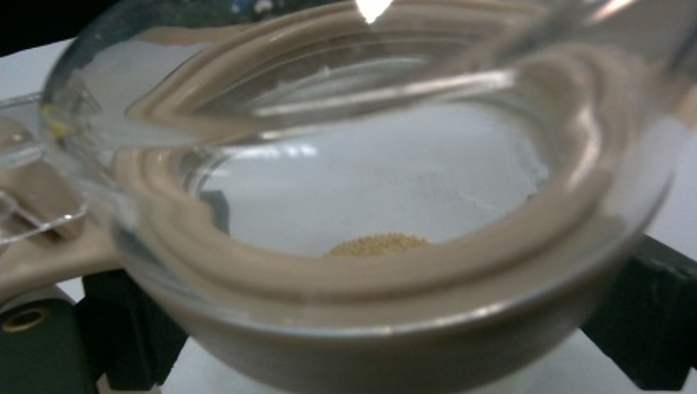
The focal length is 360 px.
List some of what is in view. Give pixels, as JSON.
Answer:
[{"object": "jar", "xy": [370, 164]}]

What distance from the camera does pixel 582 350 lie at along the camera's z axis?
0.308ft

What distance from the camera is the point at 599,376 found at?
10.2 centimetres
